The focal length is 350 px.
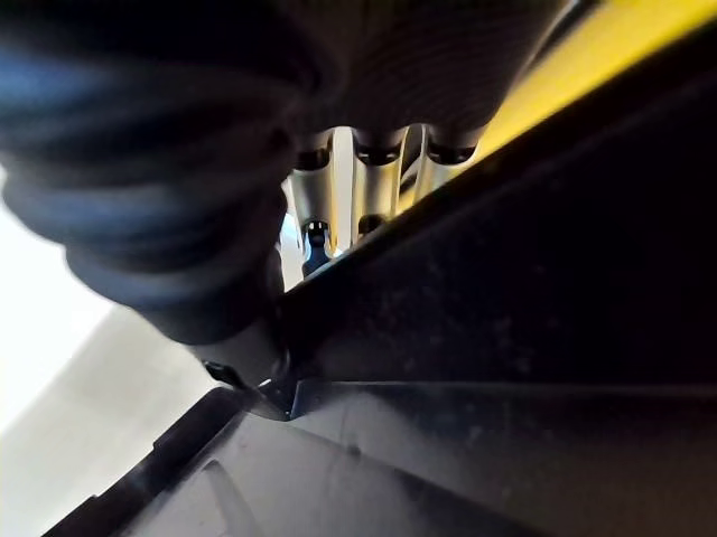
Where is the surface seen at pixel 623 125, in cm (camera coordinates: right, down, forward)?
(3.2, -1.8, 4.0)

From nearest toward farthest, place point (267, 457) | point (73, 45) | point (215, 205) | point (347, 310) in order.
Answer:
point (73, 45) → point (215, 205) → point (347, 310) → point (267, 457)

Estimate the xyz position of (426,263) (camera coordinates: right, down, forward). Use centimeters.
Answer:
(1.5, -0.4, 6.4)

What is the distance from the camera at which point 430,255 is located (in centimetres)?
6.3

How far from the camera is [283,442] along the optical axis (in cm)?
11.5

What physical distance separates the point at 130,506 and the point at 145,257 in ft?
0.571

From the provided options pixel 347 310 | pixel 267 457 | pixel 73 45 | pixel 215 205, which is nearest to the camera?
pixel 73 45

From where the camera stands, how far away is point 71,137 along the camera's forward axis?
0.151ft

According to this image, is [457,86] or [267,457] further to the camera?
[267,457]

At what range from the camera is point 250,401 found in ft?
0.389

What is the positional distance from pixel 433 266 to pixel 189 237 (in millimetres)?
44

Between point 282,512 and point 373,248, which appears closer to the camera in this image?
point 373,248

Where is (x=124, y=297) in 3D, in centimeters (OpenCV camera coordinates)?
(-4.5, 0.2, 7.3)

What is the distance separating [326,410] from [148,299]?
0.187 ft

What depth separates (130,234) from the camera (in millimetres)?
60

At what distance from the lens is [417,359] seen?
7.6 cm

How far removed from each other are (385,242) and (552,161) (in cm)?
3.0

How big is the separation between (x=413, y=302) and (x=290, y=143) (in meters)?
0.039

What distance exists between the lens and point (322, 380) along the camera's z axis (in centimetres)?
10.9

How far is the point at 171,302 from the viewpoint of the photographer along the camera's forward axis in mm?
76

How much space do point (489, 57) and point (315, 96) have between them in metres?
0.033

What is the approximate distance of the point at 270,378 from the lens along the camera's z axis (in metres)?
0.112
